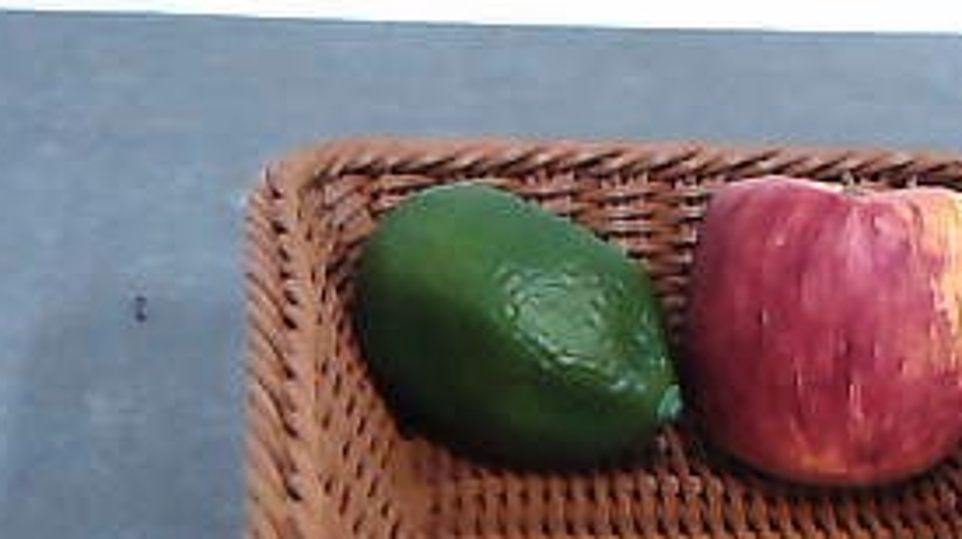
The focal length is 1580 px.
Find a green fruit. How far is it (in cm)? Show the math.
Location: (512, 330)
Edge pixels: (363, 259), (675, 416)
Size in pixels = sqrt((675 - 363)^2 + (416 - 259)^2) = 349 px
Actual size ≈ 8.1 cm
Distance = focal length * actual size / size in pixels = 1580 * 8.1 / 349 = 36.7 cm
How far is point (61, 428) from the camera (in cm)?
39.9
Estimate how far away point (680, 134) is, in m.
0.613
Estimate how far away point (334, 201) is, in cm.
39.4
